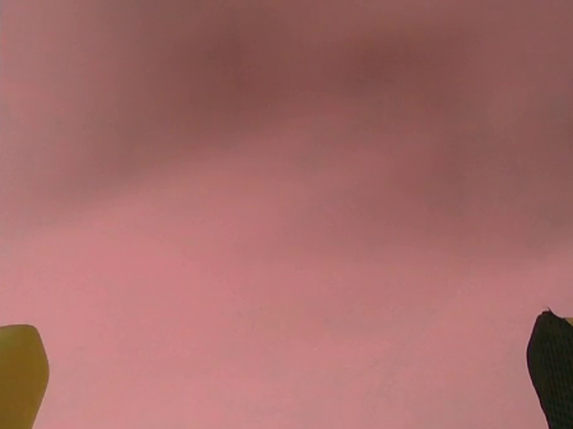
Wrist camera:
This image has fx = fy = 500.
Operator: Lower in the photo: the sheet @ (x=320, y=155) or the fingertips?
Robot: The fingertips.
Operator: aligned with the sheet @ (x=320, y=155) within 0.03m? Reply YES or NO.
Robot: YES.
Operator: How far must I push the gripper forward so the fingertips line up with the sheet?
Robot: ~0.064m.
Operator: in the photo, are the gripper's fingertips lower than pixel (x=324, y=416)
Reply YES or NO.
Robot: NO.
